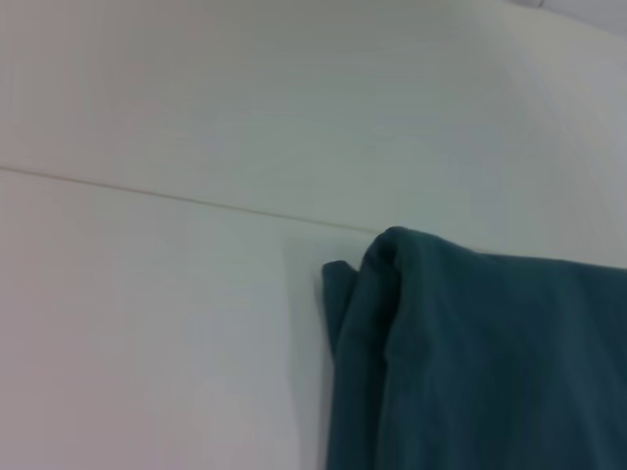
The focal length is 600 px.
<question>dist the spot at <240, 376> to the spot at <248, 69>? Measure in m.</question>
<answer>0.276 metres.</answer>
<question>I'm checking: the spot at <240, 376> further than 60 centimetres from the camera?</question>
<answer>No.</answer>
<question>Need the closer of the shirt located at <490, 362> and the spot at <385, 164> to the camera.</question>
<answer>The shirt located at <490, 362>.</answer>
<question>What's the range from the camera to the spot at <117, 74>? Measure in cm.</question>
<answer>38.9 centimetres.</answer>
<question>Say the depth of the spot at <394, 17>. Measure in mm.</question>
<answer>652 millimetres.</answer>
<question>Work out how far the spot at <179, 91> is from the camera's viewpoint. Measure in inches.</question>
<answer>15.7 inches.</answer>
